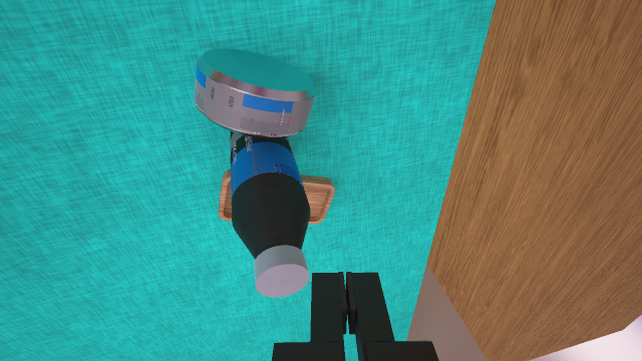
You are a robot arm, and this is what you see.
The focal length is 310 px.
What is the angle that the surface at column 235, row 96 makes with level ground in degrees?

About 25 degrees.

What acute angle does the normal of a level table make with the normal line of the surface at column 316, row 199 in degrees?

About 0 degrees.

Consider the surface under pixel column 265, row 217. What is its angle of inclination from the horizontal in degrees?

About 68 degrees.

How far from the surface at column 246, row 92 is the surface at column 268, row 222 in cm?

About 7.9 cm.

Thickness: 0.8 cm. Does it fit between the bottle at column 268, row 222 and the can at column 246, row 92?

Yes.

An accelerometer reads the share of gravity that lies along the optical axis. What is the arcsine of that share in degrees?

About 50 degrees.

